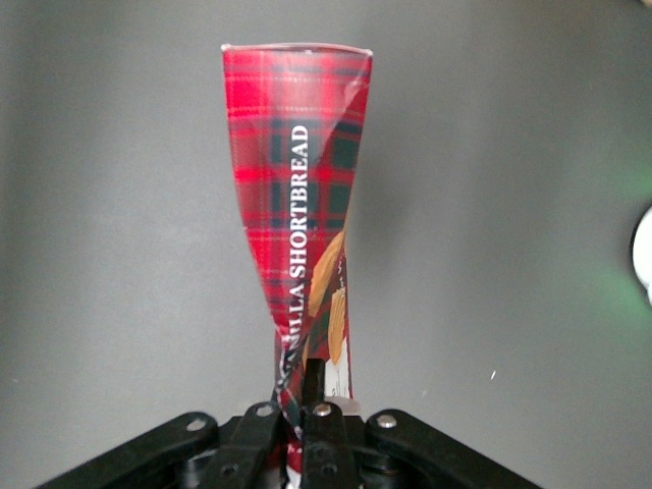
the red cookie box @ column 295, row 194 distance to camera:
11 cm
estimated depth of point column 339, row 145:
11 cm
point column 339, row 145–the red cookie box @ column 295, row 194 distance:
2 cm
